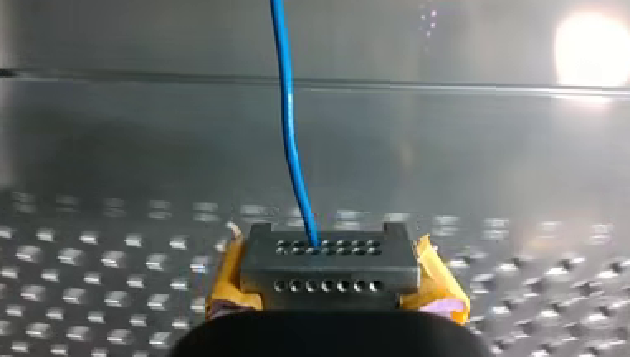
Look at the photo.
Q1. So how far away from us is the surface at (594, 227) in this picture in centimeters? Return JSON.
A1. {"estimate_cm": 19.7}

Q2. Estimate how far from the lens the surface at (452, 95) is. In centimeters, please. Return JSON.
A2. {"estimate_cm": 18.8}

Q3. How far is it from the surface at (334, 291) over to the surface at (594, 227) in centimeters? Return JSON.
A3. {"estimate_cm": 13.6}

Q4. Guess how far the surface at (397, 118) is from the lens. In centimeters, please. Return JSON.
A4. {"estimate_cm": 19.2}

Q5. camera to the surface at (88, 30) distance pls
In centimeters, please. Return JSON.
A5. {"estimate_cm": 19.4}

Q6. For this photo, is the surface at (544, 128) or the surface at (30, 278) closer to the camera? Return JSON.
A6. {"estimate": "surface at (544, 128)"}

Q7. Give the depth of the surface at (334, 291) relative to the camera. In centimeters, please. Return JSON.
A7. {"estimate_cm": 11.2}

